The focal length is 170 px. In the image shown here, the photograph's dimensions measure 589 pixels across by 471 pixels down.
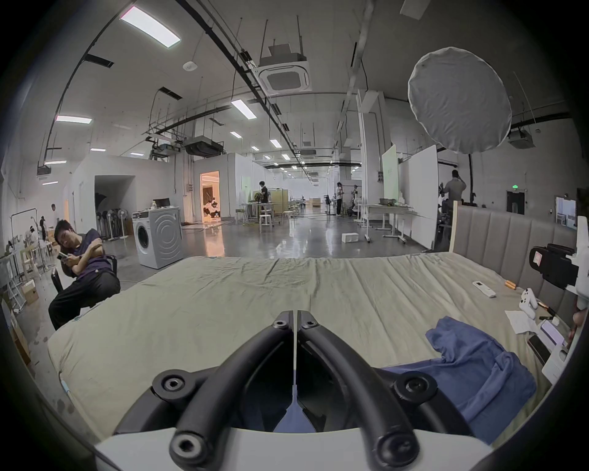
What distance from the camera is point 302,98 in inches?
208.66

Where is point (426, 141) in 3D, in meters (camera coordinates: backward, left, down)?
(-5.660, -5.989, -4.292)

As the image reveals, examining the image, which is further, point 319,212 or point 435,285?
point 319,212

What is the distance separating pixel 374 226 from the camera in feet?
16.06

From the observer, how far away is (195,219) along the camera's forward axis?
276.53 inches

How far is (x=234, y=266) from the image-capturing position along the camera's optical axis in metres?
0.96

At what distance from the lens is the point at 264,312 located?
1.776ft

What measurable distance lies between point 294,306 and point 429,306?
0.49m

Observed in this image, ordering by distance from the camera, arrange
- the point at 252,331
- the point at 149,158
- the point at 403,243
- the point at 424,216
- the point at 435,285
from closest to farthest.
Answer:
the point at 252,331 → the point at 435,285 → the point at 424,216 → the point at 403,243 → the point at 149,158

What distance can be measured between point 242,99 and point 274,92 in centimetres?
98.5

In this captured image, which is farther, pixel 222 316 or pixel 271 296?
pixel 271 296

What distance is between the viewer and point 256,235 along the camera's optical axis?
170.99 inches

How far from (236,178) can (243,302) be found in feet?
23.21

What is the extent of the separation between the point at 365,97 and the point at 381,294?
183.63 inches

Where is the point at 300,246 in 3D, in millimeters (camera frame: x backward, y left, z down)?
(-3305, -103, 184)

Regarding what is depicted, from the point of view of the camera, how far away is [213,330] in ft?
1.43

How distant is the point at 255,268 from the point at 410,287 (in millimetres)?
778

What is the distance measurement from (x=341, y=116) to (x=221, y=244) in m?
6.30

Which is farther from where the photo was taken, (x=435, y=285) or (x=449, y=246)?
(x=449, y=246)

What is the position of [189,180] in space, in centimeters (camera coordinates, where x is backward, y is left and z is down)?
(-658.4, 463.9, -248.8)

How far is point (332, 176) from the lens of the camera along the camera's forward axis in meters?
7.08

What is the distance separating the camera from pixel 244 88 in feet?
11.67

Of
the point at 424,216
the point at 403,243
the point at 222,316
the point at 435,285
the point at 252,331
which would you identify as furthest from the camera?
the point at 403,243
